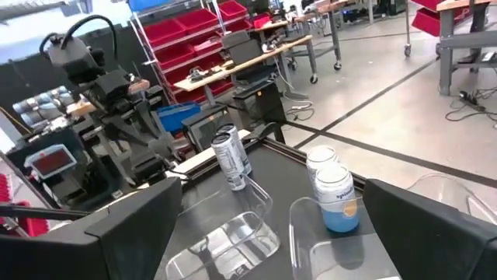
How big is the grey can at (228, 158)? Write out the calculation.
True size: about 16.4 cm
Opposite edges: (218, 134), (242, 188)
Size in the image = sqrt((242 - 218)^2 + (188 - 134)^2) = 59 px
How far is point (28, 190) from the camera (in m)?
1.904
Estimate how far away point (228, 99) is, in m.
3.263
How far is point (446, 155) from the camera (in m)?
1.688
